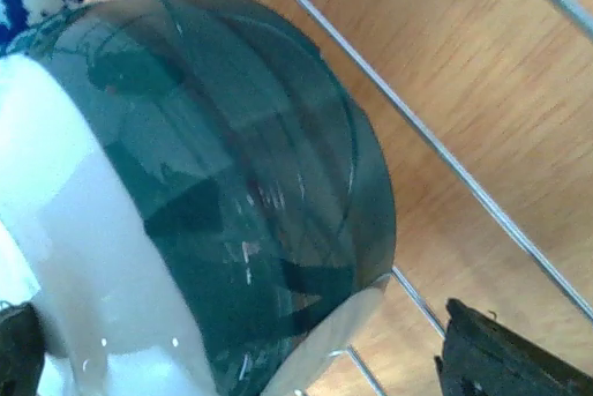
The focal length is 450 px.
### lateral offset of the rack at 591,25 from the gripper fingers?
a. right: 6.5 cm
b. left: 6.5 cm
a

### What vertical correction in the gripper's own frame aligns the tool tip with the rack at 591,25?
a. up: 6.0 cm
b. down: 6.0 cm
a

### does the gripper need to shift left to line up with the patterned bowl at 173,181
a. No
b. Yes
b

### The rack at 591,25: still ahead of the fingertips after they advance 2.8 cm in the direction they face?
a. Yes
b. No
b

